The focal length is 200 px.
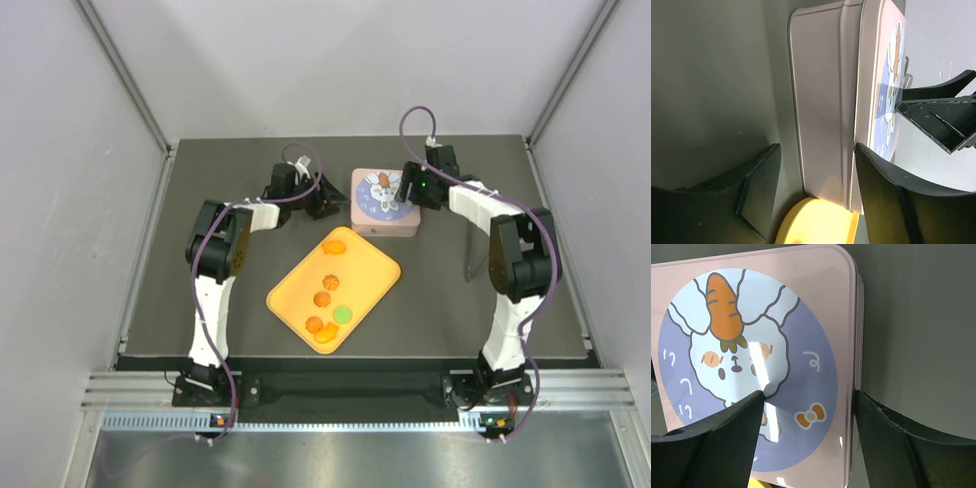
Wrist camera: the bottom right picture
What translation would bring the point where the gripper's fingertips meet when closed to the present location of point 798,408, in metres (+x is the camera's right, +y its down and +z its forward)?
(-0.007, 0.008, -0.010)

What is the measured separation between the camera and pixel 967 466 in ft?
0.153

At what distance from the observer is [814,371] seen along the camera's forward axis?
5.12 inches

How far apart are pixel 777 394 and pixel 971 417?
157mm

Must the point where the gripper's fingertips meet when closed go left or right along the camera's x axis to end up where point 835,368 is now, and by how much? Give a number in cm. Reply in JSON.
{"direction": "right", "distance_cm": 1.8}

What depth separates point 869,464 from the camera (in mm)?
112

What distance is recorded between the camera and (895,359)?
172mm

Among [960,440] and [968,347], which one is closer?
[960,440]

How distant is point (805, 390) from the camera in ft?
0.442

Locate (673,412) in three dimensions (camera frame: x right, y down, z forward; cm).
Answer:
(-13.1, 4.2, 18.4)

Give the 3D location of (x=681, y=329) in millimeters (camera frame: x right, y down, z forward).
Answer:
(-107, -31, 159)

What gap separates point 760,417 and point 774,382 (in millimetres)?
26

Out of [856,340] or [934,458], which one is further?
[856,340]

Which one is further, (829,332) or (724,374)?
(724,374)

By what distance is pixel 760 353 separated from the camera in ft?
0.460

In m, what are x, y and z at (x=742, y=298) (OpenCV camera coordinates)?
(-0.049, -0.048, 0.137)

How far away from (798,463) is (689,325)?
0.446 feet

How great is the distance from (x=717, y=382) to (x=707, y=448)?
0.325 feet

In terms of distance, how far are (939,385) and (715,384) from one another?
18.3 centimetres

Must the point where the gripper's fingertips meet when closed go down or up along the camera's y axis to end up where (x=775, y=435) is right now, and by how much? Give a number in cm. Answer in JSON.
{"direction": "down", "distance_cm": 3.1}

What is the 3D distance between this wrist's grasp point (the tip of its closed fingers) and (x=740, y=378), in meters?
0.053

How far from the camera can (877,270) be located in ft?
0.542

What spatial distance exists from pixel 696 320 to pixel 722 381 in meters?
0.051

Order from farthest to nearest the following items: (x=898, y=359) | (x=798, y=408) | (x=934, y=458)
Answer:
1. (x=898, y=359)
2. (x=798, y=408)
3. (x=934, y=458)

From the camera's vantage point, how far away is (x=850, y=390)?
0.126m

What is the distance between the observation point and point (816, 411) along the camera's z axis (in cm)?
13.5

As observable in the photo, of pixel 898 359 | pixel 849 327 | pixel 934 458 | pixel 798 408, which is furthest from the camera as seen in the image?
pixel 898 359
